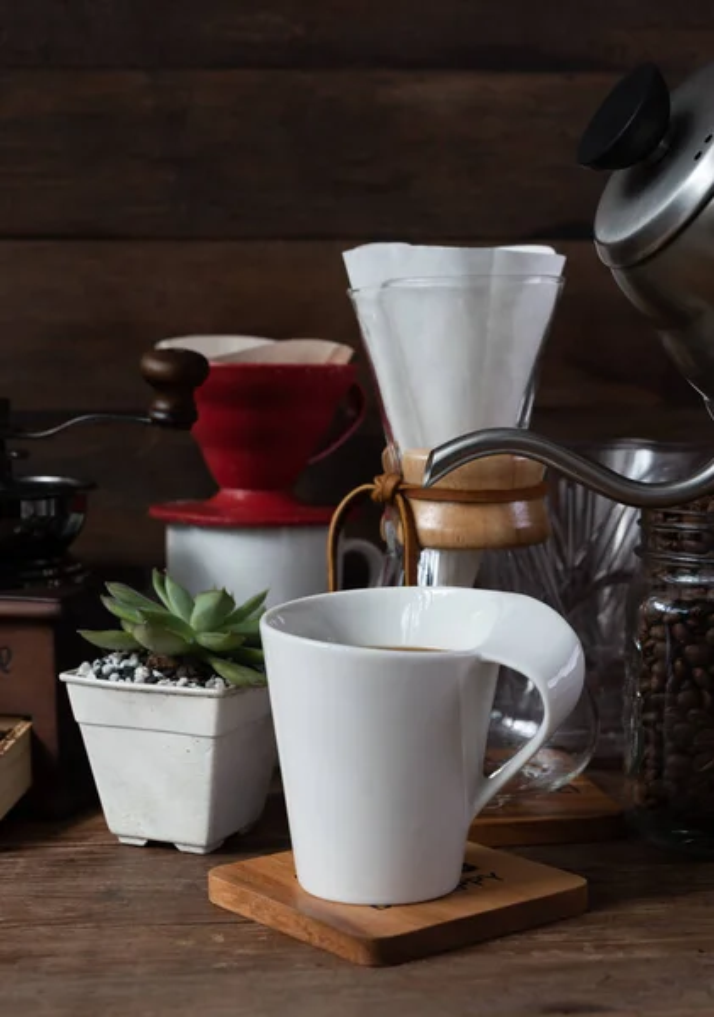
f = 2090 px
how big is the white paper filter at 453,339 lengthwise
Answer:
14.8 cm
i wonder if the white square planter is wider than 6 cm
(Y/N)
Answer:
Y
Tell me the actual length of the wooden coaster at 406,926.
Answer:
14.3 cm
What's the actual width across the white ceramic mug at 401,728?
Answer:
10.4 cm
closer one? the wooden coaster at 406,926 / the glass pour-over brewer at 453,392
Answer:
the wooden coaster
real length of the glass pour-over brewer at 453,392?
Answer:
24.0 cm
